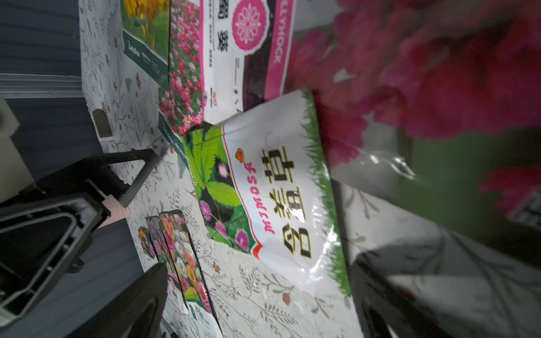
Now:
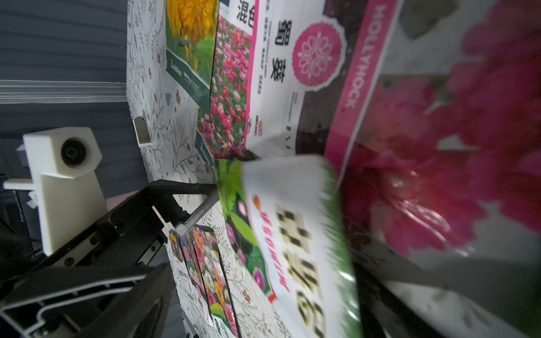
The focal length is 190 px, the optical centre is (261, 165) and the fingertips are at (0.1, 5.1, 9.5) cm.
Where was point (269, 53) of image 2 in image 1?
[214, 28]
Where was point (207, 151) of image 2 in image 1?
[169, 130]
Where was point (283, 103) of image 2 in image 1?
[229, 70]
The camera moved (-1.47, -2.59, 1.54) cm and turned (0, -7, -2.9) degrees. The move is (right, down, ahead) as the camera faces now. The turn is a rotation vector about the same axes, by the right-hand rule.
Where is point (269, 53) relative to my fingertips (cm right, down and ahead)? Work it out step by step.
Same point in image 1: (214, 28)
Lens distortion: small, but non-square pixels can throw off triangulation
Estimated depth ~ 10.7 cm
Right of the camera ~ 0.4 cm
Down from the camera ~ -5.9 cm
Offset = (right, down, depth) - fingertips = (0.4, -5.9, 10.7) - (0.1, 5.1, 9.5) = (0.3, -11.0, 1.2) cm
If I closed now, would that point be between the fingertips? no
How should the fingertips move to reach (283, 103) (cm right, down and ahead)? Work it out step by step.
Same point in image 1: (229, 70)
Lens distortion: small, but non-square pixels can throw off triangulation
Estimated depth ~ 10.7 cm
Right of the camera ~ 1.2 cm
Down from the camera ~ -3.3 cm
Offset = (right, down, depth) - fingertips = (1.2, -3.3, 10.7) - (0.1, 5.1, 9.5) = (1.1, -8.4, 1.2) cm
If I closed now, would that point be between the fingertips? no
